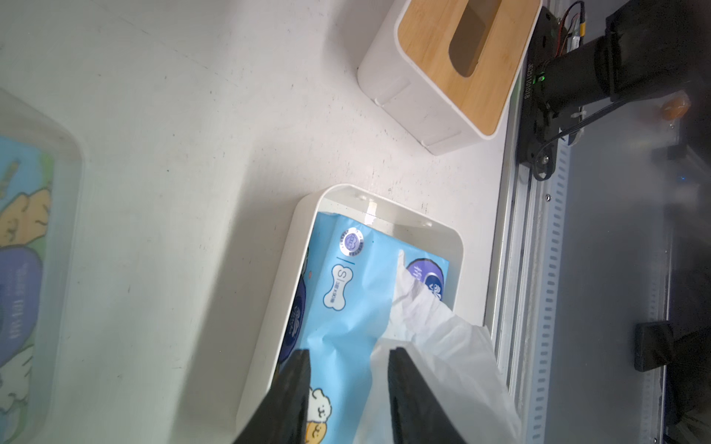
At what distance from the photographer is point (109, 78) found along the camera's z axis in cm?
15.0

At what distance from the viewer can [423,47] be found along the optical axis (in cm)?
18.1

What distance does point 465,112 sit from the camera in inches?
7.84

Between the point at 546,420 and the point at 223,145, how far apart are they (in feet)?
1.644

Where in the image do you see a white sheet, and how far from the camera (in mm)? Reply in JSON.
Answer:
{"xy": [431, 326], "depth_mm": 156}

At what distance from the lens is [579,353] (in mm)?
380

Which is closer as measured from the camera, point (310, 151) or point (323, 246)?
point (323, 246)

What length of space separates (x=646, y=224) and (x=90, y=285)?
2.665 ft

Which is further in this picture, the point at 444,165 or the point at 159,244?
the point at 444,165

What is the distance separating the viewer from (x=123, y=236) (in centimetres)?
15.2

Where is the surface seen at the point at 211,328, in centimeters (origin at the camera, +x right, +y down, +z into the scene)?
(-9.6, 7.1, 17.2)

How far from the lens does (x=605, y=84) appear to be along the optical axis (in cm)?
27.0

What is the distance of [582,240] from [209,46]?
20.65 inches

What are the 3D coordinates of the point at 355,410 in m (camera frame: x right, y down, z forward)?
(0.003, 0.101, 0.140)

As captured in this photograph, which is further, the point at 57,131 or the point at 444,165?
the point at 444,165

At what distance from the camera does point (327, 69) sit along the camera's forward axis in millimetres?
210

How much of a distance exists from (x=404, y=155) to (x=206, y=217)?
0.178 metres

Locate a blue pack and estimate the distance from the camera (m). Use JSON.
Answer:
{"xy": [346, 292], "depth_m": 0.140}

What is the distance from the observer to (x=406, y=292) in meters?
0.157
